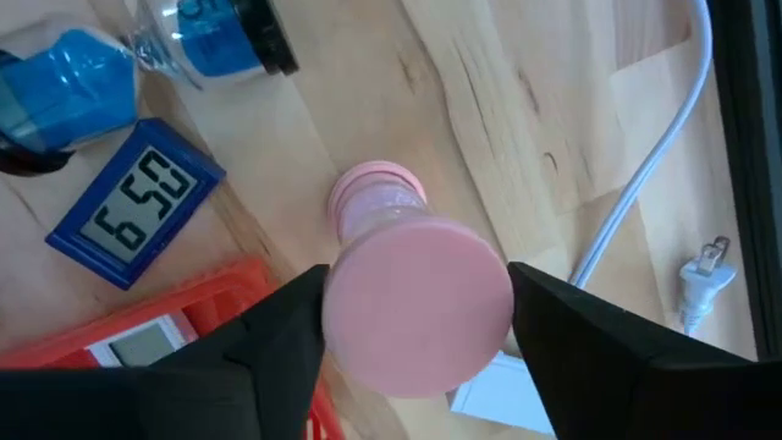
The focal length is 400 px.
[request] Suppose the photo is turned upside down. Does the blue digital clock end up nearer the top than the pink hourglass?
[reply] No.
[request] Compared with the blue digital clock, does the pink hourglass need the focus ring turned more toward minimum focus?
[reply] Yes.
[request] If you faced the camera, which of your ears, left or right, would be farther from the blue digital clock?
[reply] Left.
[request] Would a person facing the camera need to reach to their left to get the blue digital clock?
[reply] No.
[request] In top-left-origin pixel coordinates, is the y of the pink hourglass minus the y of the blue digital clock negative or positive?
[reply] Positive.
